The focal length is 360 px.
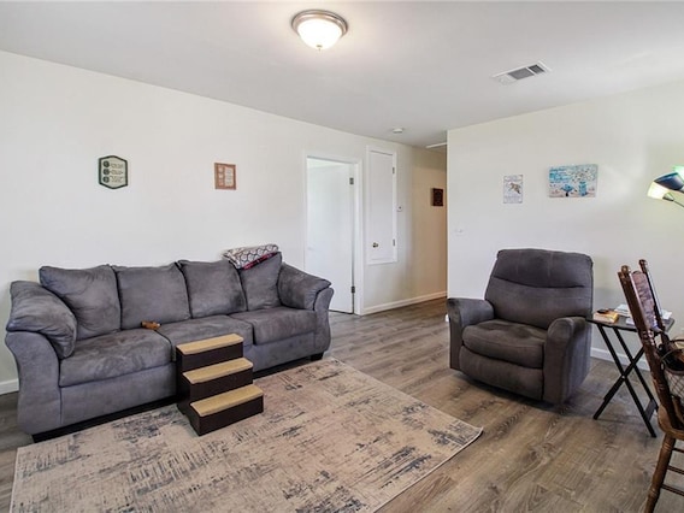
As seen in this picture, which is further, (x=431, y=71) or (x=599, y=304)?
(x=599, y=304)

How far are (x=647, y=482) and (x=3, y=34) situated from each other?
4.60m

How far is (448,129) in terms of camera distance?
465 centimetres

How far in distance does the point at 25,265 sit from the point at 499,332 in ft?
11.8

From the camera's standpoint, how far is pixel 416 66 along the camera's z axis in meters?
2.80

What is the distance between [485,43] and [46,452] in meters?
3.66

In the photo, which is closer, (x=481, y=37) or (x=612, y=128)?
(x=481, y=37)

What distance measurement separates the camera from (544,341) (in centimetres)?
245

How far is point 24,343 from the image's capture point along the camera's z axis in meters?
2.08

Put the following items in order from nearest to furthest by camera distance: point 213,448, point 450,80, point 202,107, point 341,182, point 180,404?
point 213,448 → point 180,404 → point 450,80 → point 202,107 → point 341,182

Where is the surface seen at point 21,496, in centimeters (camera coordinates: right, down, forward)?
(-149, 112, 174)

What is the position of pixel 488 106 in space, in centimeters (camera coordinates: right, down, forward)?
(153, -156, 373)

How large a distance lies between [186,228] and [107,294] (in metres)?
0.97

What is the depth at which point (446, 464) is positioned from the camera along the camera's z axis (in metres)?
1.92

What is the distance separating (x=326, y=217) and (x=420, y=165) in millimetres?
1792

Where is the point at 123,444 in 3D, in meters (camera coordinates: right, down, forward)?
(-1.26, 1.09, 2.15)

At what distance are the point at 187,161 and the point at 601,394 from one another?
4.07 m

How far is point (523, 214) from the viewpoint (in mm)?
4040

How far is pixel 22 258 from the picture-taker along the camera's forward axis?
282 cm

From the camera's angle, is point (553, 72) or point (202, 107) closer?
point (553, 72)

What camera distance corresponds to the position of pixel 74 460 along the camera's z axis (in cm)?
201

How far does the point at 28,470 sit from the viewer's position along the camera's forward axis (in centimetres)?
193

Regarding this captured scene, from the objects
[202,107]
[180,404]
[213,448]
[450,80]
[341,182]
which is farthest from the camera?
[341,182]
